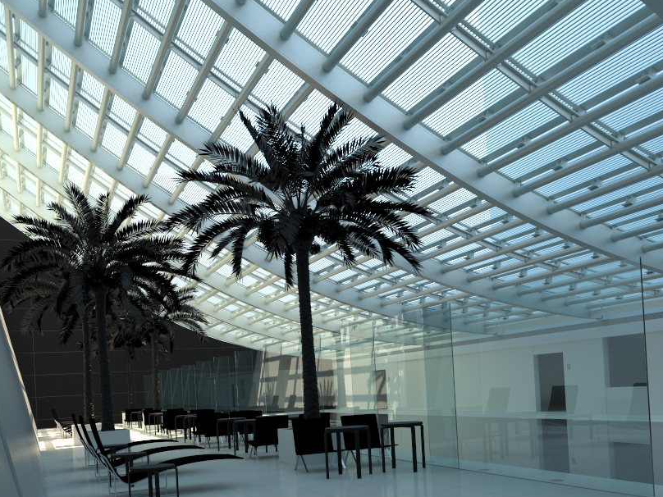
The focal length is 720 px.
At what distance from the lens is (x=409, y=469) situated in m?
11.1

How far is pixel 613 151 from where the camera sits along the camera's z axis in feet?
43.0

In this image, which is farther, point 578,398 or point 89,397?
point 89,397

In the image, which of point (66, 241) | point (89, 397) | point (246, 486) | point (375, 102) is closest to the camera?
point (246, 486)

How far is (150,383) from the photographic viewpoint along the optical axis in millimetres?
39443

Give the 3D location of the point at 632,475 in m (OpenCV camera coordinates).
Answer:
(3.37, 2.50, 7.56)

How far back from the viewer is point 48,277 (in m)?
41.1

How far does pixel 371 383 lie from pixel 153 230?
805 cm

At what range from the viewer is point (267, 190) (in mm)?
20165

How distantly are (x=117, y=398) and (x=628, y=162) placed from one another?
34082 millimetres

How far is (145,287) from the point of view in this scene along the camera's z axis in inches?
764

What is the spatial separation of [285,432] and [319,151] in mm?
5508

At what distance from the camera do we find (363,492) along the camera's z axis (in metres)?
8.97

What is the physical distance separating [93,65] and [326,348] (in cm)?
930

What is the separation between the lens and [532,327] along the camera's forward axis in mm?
9361

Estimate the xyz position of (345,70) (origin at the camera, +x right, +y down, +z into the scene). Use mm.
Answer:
(282, -3421, 14867)

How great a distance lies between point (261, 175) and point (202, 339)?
21185 millimetres

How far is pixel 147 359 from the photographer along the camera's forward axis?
1657 inches

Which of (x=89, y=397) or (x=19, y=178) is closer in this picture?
(x=89, y=397)

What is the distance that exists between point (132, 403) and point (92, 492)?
28949 millimetres

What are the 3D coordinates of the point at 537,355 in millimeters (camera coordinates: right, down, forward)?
(2716, 1389, 9228)

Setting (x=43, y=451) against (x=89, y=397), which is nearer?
(x=43, y=451)

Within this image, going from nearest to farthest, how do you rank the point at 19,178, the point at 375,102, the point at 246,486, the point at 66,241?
the point at 246,486 < the point at 375,102 < the point at 66,241 < the point at 19,178
